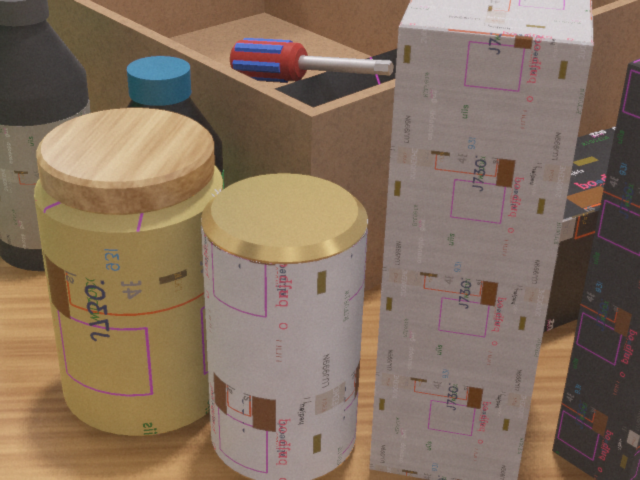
Question: How far apart, point to point, are the jar near (x=128, y=265) and the point at (x=27, y=68)?
1: 6.6 inches
2: 13.0 inches
3: 25.6 inches
Answer: 1

Question: At what distance from the camera does the screwdriver near (x=293, y=61) appear?
1: 26.1 inches
2: 92.3 inches
3: 49.1 inches
Answer: 1

Question: Which is farther from the spot the photo was taken from, the point at (x=345, y=63) or the can near (x=284, y=324)?
1: the can near (x=284, y=324)
2: the point at (x=345, y=63)
Answer: 2

